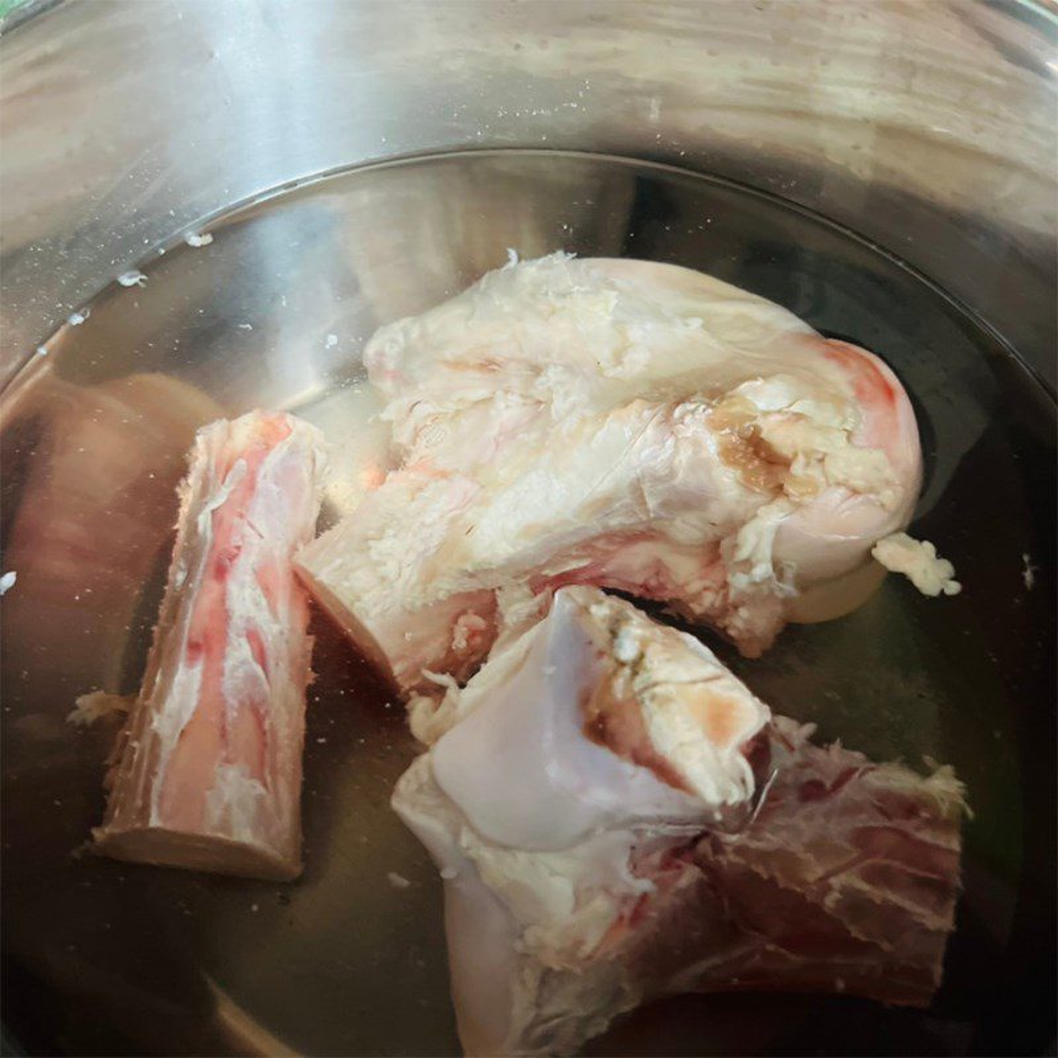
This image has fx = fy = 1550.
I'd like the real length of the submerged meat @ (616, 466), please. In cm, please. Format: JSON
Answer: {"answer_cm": 16.9}
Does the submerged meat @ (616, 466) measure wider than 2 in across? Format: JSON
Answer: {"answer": true}
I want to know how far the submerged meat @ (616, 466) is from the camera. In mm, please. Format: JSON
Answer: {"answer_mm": 407}
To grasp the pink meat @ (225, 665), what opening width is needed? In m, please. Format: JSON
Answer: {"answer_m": 0.041}
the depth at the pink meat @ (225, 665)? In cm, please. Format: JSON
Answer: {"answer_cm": 40.5}
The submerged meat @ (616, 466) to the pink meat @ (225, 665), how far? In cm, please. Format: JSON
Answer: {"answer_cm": 11.5}
